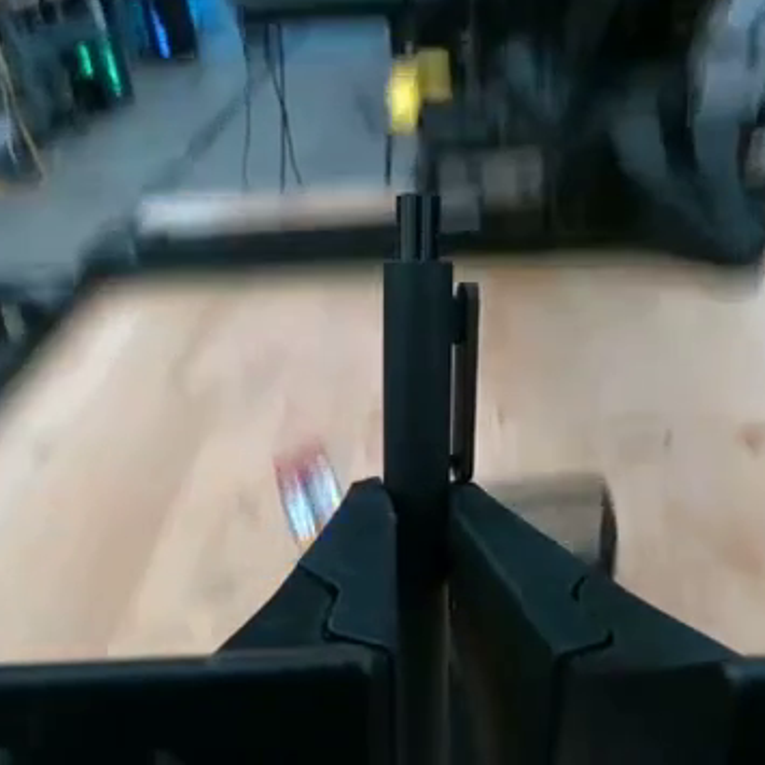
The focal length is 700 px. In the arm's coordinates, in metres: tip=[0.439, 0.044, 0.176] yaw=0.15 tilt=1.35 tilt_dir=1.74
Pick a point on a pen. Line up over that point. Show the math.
Pen: pixel (414, 401)
Spot straight below the gripper: (419, 506)
Error right in the picture ~ 0.000 m
Error up in the picture ~ 0.001 m
Picture right, in the arm's axes = (cos(yaw), sin(yaw)) = (cos(0.15), sin(0.15)) = (0.989, 0.149)
Picture up, in the arm's axes = (-sin(yaw), cos(yaw)) = (-0.149, 0.989)
Move = error right * picture right + error up * picture up = 0.000 * (0.989, 0.149) + 0.001 * (-0.149, 0.989) = (0.000, 0.001) m
Goal = tip + move = (0.439, 0.044) + (0.000, 0.001) = (0.439, 0.045) m
Length of the move = sqrt(0.000**2 + 0.001**2) = 0.001 m
Lined up before moving (within 0.02 m)? 0.001 < 0.02, so yes
